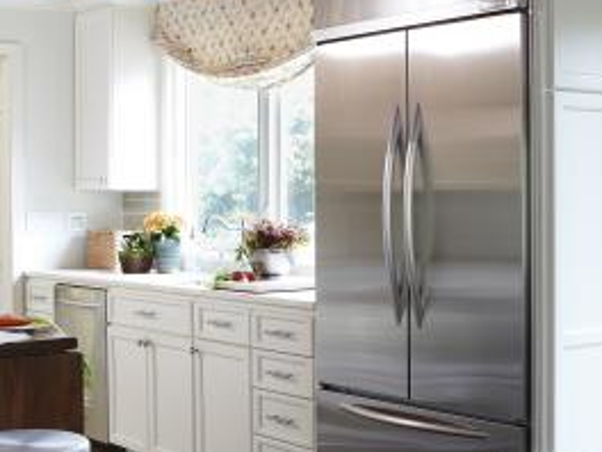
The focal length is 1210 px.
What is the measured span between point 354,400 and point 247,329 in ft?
2.75

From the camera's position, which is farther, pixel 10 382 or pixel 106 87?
pixel 106 87

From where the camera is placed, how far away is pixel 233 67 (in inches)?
227

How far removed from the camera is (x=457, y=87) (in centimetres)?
376

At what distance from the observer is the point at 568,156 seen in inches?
142

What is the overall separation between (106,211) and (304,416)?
2496mm

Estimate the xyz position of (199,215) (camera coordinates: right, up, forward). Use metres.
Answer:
(-0.54, 0.05, 6.40)

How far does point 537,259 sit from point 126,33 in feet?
11.2

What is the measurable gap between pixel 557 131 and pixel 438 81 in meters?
0.45

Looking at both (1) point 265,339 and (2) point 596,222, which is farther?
(1) point 265,339

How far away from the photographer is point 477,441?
371 cm

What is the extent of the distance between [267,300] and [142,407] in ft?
3.87

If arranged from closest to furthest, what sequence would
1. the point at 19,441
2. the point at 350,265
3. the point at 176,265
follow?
the point at 19,441, the point at 350,265, the point at 176,265

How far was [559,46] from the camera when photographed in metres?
3.58

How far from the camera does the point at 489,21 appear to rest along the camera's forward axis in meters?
3.67

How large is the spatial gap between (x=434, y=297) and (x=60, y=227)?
3.25 m

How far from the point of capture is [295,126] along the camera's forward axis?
5795 millimetres

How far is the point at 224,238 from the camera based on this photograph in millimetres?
6258

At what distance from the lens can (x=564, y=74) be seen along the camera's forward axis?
3.59m

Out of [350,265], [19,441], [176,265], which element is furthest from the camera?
[176,265]

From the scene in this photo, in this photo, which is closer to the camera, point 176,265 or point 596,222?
point 596,222

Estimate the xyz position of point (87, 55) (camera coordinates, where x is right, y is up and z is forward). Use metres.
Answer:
(-1.15, 0.92, 6.49)

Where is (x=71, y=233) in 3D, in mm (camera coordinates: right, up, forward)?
(-1256, -43, 6612)
